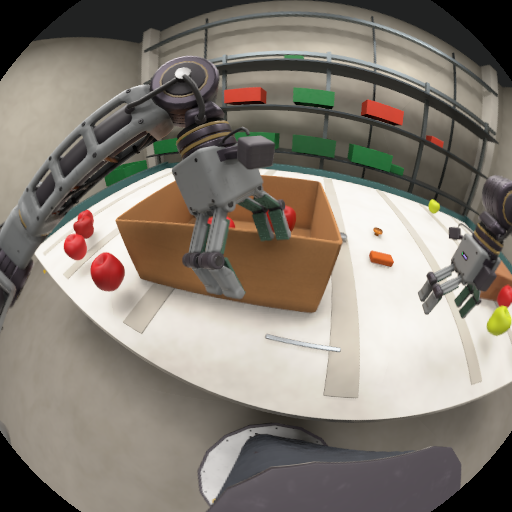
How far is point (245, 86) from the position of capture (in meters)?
2.406

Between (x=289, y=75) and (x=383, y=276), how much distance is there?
3.527m

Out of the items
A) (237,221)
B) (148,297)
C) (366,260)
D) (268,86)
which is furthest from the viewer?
(268,86)

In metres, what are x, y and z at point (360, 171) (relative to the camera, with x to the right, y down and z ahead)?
(1.916, -1.549, 2.815)

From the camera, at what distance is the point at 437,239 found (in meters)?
0.785

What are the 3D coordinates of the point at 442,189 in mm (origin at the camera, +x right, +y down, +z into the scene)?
(3784, -1349, 2255)

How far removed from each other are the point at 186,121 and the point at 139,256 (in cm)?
42.7

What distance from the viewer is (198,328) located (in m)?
0.412

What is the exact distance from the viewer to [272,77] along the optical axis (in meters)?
2.194

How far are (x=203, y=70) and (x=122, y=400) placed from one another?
58.53 inches

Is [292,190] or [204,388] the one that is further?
[292,190]

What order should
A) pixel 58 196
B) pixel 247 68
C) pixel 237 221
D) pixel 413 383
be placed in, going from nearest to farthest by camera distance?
pixel 58 196
pixel 413 383
pixel 237 221
pixel 247 68

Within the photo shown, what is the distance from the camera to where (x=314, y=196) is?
0.665m

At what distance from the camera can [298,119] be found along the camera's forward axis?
2.602 meters

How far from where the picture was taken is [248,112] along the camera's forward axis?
8.973ft

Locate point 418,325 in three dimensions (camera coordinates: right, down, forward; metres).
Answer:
(0.487, 0.208, 0.382)

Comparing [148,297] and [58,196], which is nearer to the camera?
[58,196]

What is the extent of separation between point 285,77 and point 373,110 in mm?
1658

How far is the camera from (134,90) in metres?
0.105

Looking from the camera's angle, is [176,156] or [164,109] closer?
[164,109]

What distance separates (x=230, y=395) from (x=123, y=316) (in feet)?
1.175

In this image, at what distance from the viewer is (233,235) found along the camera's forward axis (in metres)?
0.347

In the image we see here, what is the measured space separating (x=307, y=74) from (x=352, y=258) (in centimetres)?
341.2
